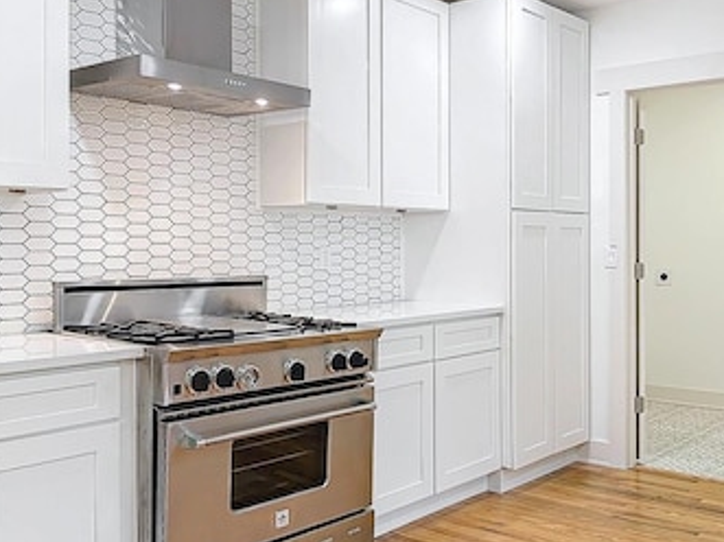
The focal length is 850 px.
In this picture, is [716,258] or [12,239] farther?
[716,258]

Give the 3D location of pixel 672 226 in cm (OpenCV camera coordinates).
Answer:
(237, -34, 635)

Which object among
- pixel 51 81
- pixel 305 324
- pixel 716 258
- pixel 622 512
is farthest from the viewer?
pixel 716 258

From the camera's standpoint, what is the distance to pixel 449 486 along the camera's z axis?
3.86 metres

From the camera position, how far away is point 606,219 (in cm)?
463

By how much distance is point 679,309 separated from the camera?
6.32 meters

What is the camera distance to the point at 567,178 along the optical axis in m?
4.50

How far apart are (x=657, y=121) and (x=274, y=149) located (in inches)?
150

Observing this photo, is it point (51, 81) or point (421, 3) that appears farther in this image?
point (421, 3)

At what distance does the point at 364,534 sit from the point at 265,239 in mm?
1330

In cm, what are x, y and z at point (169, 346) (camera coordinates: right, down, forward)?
(-58, 23, 261)

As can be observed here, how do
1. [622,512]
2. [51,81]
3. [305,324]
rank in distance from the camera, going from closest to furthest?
[51,81]
[305,324]
[622,512]

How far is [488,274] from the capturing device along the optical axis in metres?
4.20

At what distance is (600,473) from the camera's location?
180 inches

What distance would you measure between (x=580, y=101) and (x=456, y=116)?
801 mm

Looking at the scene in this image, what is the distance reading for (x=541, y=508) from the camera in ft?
13.1

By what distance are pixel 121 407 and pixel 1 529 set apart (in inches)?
18.1

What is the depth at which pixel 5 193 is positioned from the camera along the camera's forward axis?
9.45ft

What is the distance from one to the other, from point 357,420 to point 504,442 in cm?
121

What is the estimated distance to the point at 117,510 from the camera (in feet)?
8.63

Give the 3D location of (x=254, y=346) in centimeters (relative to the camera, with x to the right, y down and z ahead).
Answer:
(-34, 24, 281)

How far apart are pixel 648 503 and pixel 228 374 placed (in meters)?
2.35
